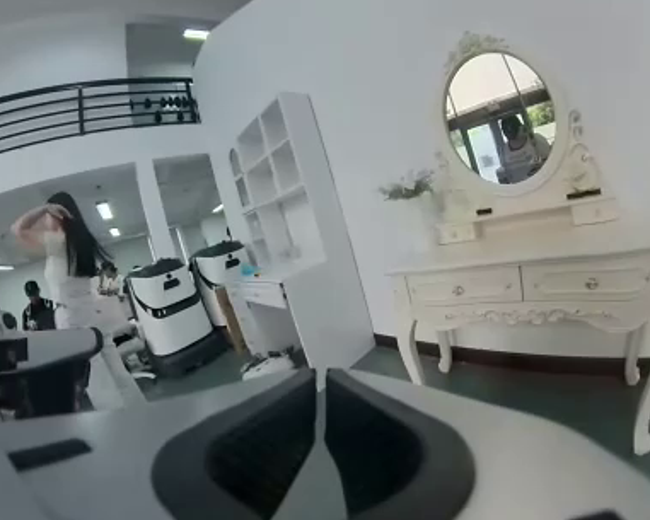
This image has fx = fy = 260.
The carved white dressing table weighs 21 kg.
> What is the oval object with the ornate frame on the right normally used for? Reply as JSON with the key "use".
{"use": "looking at your reflection"}
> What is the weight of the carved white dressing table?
21 kg
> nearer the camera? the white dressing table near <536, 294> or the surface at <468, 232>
the white dressing table near <536, 294>
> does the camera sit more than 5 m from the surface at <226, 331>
no
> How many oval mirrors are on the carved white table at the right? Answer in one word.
One
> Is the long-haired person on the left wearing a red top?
No, the person's top is white.
